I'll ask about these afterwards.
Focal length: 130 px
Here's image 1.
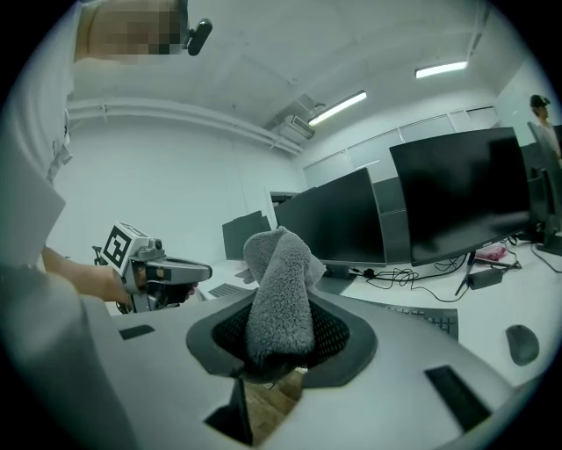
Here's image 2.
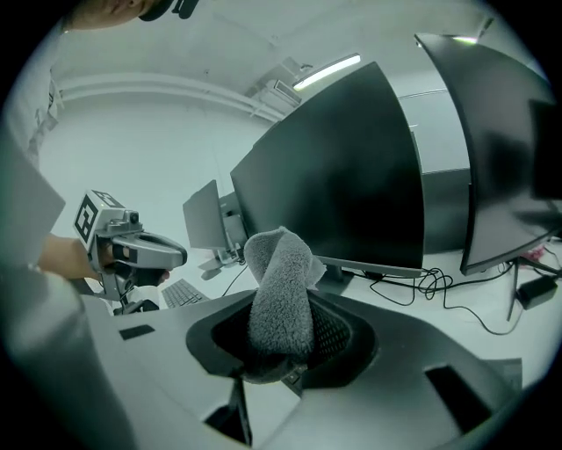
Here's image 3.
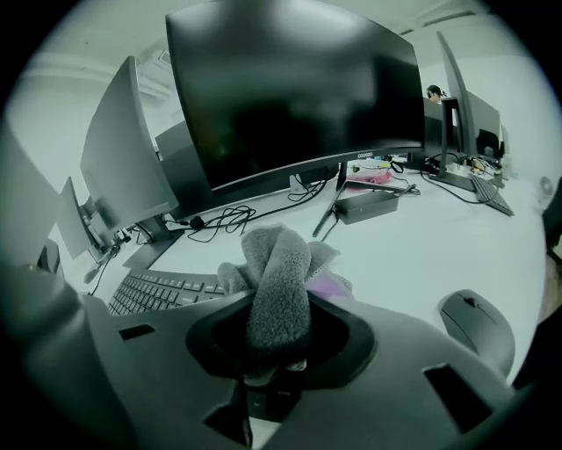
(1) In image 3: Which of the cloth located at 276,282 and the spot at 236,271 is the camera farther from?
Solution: The spot at 236,271.
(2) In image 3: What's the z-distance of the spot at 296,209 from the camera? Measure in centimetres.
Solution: ~32.9 cm.
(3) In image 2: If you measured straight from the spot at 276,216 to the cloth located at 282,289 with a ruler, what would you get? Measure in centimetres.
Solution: ~28.5 cm.
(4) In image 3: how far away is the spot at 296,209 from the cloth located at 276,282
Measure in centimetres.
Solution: ~26.2 cm.
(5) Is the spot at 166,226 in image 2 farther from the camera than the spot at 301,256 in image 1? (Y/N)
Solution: Y.
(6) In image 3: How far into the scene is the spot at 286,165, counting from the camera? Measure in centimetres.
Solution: ~21.5 cm.
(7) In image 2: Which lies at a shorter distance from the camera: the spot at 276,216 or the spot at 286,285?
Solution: The spot at 286,285.
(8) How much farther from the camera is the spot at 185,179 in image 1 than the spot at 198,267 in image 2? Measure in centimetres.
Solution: 76.7 cm.
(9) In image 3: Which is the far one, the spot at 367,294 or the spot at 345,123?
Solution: The spot at 345,123.
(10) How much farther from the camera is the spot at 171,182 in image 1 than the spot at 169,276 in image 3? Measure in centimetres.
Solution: 119.8 cm.
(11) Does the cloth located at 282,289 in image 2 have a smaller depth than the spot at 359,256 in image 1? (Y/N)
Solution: Y.
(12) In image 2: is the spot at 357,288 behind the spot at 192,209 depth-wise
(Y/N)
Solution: N.
